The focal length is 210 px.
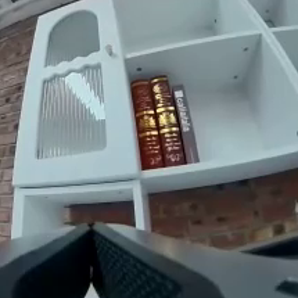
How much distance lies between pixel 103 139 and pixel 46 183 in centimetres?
16.0

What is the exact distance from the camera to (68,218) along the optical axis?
68.1 centimetres

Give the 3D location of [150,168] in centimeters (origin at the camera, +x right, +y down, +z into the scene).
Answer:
(0.4, 4.5, 49.9)

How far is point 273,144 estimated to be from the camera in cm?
61.2

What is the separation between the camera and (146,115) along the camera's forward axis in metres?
0.540

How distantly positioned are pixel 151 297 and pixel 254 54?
0.680 m

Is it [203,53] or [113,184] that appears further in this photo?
[203,53]

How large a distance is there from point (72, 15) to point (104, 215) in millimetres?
697

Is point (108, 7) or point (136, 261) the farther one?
point (108, 7)

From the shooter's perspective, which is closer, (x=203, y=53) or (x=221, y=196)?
(x=203, y=53)

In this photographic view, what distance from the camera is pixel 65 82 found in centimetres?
50.2

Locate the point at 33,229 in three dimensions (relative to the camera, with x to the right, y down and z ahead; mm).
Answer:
(-262, 203, 441)

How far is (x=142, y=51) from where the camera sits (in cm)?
52.3

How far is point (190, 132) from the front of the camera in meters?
0.534

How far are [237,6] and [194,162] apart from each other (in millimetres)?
504

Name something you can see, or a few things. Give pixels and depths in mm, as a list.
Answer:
- door [74, 97]: 485 mm

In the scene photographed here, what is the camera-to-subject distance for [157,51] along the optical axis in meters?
0.522

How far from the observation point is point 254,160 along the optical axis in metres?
0.421
